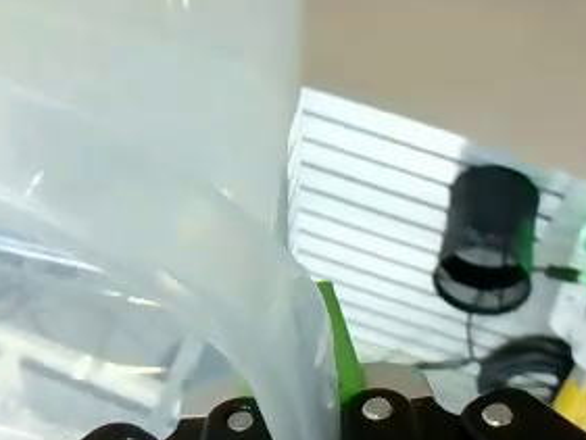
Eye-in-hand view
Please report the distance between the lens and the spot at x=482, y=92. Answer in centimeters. 40.7
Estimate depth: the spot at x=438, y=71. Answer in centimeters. 40.6
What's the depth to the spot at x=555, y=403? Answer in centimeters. 75.0
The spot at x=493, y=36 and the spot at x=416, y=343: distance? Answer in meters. 0.516
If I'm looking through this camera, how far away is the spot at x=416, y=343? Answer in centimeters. 83.7
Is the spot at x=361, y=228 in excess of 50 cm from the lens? yes
